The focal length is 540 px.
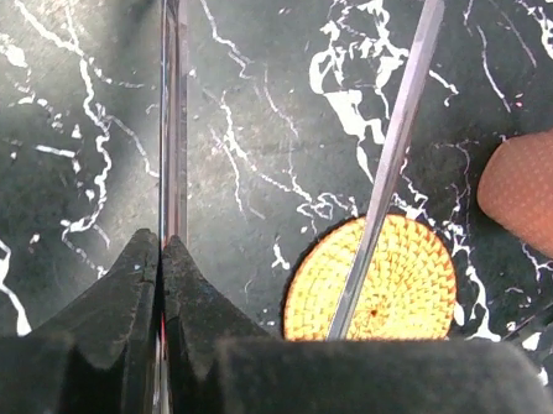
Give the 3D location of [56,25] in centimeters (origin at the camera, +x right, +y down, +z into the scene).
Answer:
(-9.5, -7.9, 21.5)

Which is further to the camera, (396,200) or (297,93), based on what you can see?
(396,200)

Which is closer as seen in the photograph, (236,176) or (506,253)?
(236,176)

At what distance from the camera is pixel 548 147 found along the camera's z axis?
0.29 m

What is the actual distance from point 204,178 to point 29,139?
0.279 ft

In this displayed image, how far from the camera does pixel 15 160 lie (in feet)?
0.72

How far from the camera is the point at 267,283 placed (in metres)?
0.29

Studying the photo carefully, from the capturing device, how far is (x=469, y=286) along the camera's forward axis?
348 millimetres

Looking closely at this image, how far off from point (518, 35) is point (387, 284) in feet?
0.52

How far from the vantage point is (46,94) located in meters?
0.22

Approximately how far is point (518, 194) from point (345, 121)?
0.10 metres

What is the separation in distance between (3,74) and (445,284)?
26.3 centimetres

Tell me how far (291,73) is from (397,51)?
2.44 inches

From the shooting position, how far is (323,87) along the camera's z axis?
27.8cm

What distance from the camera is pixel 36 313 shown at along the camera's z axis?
237mm

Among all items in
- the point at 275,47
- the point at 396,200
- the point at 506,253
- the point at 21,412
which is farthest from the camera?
the point at 506,253

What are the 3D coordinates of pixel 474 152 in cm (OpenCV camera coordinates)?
(10.9, -3.1, 32.9)

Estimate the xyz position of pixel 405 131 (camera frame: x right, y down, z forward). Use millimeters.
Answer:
(67, -41, 306)

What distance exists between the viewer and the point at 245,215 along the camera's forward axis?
10.78 inches

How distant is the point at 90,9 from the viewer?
220 mm

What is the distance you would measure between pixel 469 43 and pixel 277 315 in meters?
0.18

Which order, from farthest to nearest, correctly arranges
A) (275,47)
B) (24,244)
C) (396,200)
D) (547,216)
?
(396,200) → (547,216) → (275,47) → (24,244)

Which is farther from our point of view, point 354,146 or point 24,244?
point 354,146
